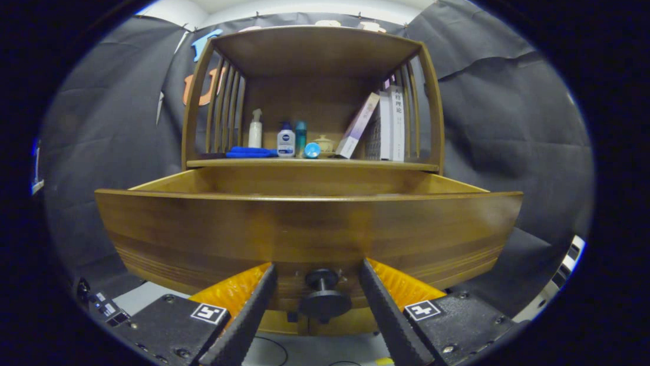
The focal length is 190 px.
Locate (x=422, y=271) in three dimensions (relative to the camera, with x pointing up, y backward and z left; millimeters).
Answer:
(-103, -157, -102)

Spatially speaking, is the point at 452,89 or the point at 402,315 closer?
the point at 402,315

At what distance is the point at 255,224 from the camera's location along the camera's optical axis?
0.128 meters

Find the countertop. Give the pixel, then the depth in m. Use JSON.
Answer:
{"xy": [312, 163], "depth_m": 0.344}

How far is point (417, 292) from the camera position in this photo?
8.3cm

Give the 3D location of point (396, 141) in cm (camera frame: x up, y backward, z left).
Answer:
(14.1, -51.8, -21.1)

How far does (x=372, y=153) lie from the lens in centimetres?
61.9

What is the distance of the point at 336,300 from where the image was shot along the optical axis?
0.341 ft

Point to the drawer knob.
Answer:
(322, 294)

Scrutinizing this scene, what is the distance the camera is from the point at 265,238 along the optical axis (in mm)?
131

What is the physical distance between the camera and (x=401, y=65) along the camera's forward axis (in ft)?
1.507

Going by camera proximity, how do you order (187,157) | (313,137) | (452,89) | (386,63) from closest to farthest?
(187,157)
(386,63)
(313,137)
(452,89)

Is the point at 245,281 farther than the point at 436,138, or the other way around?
the point at 436,138

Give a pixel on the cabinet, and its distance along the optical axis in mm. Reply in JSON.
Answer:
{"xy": [312, 91], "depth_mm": 646}

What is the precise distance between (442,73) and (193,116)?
4.209 feet

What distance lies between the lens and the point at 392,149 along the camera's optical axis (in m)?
0.526

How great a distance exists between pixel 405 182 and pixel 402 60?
454 mm

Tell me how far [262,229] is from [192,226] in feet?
0.204

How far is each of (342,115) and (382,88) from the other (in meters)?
0.220

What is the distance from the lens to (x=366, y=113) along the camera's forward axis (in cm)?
50.6
